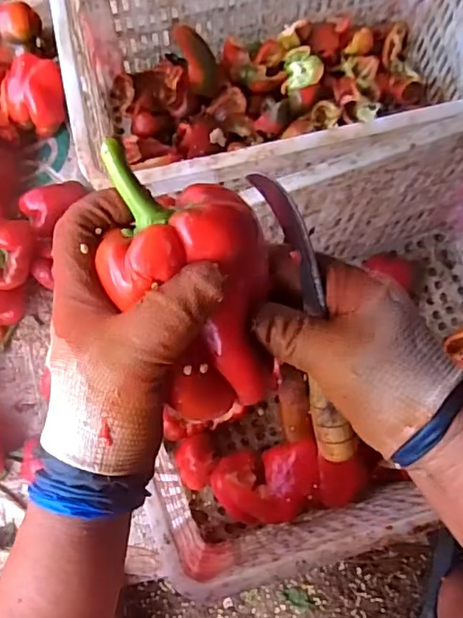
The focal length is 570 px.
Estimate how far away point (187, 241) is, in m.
0.251
